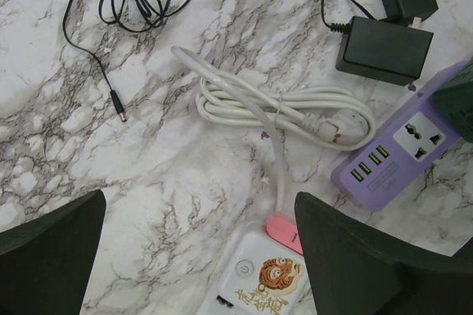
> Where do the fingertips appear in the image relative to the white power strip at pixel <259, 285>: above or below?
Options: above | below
above
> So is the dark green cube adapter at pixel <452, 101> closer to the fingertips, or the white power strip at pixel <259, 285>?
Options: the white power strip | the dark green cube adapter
the white power strip
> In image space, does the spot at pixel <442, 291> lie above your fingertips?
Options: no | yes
no
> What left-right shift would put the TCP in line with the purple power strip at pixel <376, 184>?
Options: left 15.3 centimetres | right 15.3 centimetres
right 15.3 centimetres
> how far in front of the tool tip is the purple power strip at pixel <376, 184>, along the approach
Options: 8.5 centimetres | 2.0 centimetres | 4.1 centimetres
8.5 centimetres
